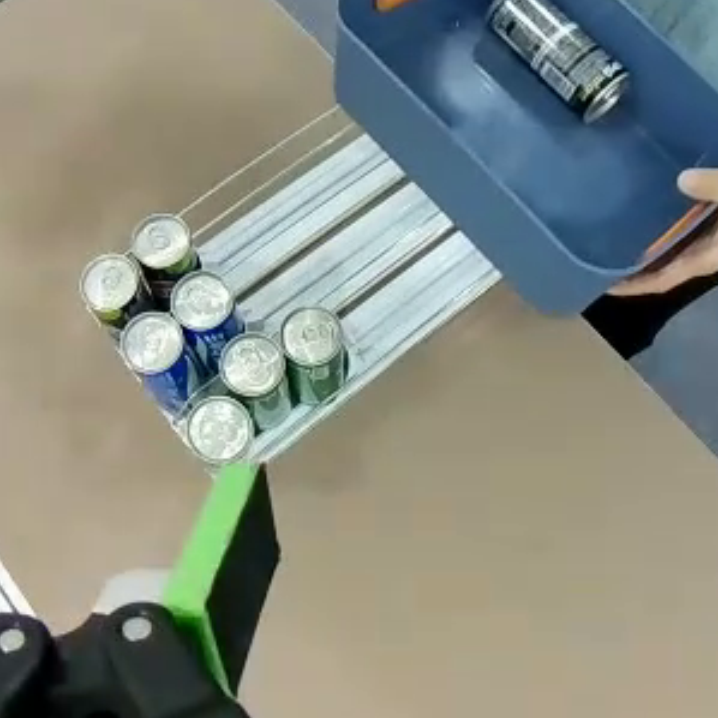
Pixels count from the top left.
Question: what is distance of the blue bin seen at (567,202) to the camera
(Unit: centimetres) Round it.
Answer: around 69 cm

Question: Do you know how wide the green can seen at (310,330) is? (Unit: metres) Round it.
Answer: around 0.05 m

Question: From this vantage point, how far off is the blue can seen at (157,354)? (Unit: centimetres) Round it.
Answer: around 64 cm

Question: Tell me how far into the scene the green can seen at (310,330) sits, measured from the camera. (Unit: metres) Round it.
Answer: around 0.67 m

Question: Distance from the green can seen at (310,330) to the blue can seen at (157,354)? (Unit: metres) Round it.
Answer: around 0.13 m

